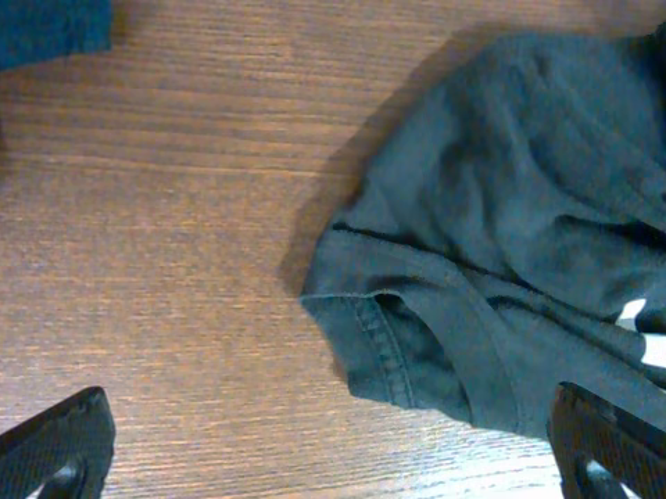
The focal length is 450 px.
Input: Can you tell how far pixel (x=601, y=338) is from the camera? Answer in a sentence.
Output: The z-distance from the camera to pixel (x=601, y=338) is 0.201 meters.
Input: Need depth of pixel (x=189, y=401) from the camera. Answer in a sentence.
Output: The distance between the camera and pixel (x=189, y=401) comes out to 0.188 meters.
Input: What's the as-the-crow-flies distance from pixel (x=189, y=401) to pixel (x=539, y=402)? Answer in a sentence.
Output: Measured point to point, pixel (x=189, y=401) and pixel (x=539, y=402) are 0.148 meters apart.
